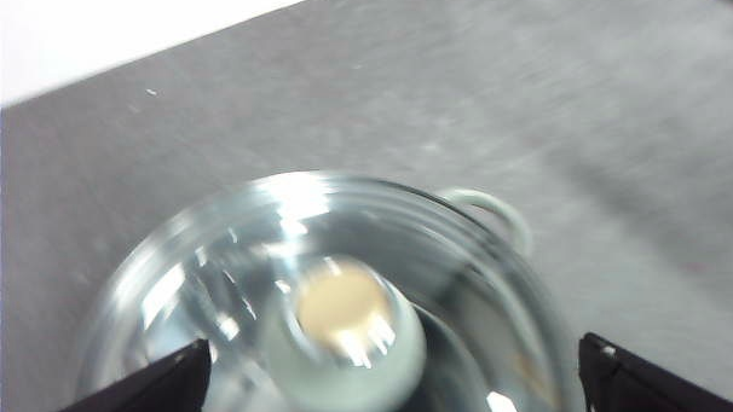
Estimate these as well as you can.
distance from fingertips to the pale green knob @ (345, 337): 9.2 cm.
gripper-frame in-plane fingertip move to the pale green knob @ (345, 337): 2.0 cm left / 4.2 cm down.
